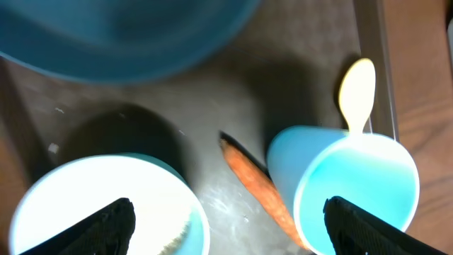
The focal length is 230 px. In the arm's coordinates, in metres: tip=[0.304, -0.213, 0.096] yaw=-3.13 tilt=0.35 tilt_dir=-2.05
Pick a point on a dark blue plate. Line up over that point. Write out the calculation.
Dark blue plate: at (102, 41)
Where the gripper would land: (206, 150)
Error right in the picture ≈ -0.076 m
Error up in the picture ≈ 0.085 m
Picture right, in the arm's axes = (cos(yaw), sin(yaw)) = (cos(-3.13), sin(-3.13)) = (-1.000, -0.012)
Picture up, in the arm's axes = (-sin(yaw), cos(yaw)) = (0.012, -1.000)
Move = error right × picture right + error up × picture up = -0.076 × (-1.000, -0.012) + 0.085 × (0.012, -1.000) = (0.077, -0.084) m
New position = tip + move = (0.304, -0.213) + (0.077, -0.084) = (0.381, -0.297) m
Distance to move = √(0.077² + (-0.084)²) = 0.114 m
Lined up to begin with (within 0.02 m)? 0.114 ≥ 0.02, so no
